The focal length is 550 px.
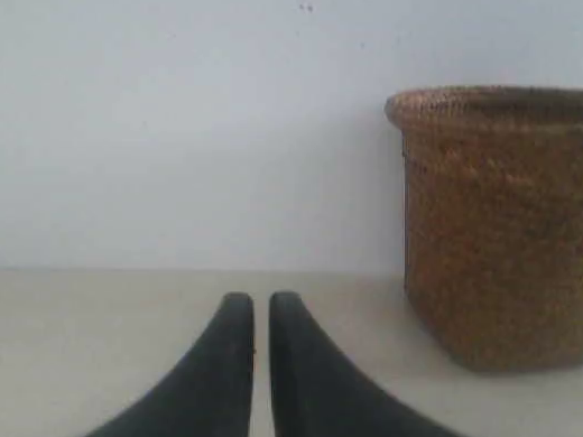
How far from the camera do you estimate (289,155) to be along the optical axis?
658 millimetres

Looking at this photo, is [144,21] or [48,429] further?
[144,21]

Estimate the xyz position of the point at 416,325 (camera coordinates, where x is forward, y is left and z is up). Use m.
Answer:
(0.594, -0.131, -0.113)

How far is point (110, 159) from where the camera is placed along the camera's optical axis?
2.124 ft

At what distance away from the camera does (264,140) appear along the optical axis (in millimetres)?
651

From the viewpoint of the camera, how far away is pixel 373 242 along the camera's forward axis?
700 mm

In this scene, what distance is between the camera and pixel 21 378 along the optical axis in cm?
48.1

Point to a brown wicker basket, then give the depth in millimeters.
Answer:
(512,223), 474 millimeters

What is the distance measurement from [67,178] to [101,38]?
0.17m

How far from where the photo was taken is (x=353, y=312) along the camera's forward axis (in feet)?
2.01

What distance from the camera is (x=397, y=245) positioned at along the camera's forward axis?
0.70 metres

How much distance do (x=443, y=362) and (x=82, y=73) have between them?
0.49m

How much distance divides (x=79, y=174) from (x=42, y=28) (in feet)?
0.55

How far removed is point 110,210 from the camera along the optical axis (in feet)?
2.19

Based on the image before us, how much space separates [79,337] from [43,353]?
3.6cm

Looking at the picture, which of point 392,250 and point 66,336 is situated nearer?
point 66,336

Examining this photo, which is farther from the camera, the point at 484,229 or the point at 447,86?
the point at 447,86

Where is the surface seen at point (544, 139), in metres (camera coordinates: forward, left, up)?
(0.429, -0.190, 0.060)
